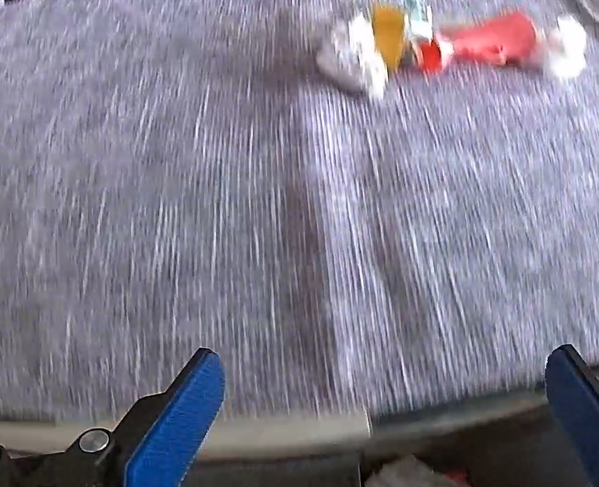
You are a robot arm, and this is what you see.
depth reading for pixel <118, 303>: 177 millimeters
which farther pixel <114, 297> or pixel <554, 81>: pixel <554, 81>
proximity winner pixel <324, 295> vs pixel <536, 87>: pixel <324, 295>
